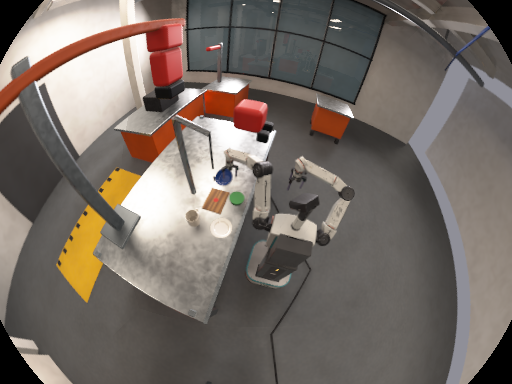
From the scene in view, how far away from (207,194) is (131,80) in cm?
347.9

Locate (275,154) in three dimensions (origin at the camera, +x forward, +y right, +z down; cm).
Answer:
(323.2, 37.3, -71.7)

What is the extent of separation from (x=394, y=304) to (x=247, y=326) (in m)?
2.25

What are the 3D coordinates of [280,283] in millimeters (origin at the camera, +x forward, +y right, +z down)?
(1636, 259, 967)

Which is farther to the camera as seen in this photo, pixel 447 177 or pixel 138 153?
pixel 447 177

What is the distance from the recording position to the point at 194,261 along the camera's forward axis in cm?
117.1

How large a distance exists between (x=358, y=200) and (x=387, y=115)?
4.35 metres

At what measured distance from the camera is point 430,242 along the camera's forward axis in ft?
7.59

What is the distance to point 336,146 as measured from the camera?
3705 mm

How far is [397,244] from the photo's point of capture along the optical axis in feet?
7.46

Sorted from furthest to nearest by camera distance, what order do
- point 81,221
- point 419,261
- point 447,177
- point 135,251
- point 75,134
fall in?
point 447,177, point 75,134, point 419,261, point 81,221, point 135,251

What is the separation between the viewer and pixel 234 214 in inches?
57.25

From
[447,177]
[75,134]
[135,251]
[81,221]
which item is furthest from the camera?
[447,177]

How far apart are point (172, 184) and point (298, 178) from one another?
118.5 cm

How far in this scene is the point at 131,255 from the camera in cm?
109.7

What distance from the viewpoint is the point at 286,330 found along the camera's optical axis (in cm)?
151.1

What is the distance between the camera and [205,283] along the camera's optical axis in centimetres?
108.4

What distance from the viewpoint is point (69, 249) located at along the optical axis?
151.9 cm

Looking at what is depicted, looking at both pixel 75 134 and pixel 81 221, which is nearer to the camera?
pixel 81 221

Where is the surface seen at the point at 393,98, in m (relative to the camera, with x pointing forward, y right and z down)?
(3.905, 4.654, -3.164)

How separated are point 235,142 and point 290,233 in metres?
1.38

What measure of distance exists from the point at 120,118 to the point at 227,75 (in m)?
3.91

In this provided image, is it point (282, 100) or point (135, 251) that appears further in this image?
point (282, 100)
